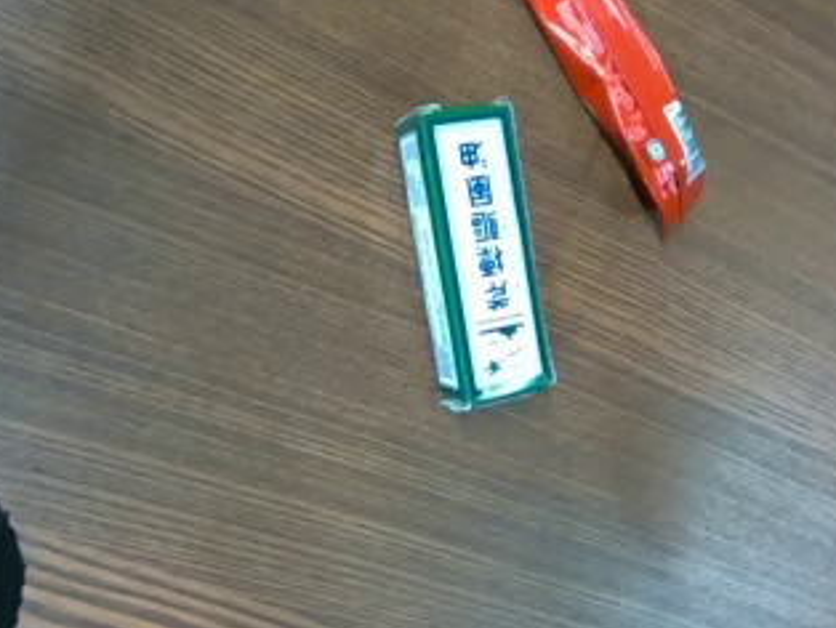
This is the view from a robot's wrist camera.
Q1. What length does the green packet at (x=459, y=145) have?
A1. roughly 0.093 m

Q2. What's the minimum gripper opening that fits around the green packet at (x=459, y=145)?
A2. roughly 0.036 m

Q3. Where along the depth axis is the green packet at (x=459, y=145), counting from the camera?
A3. roughly 0.271 m

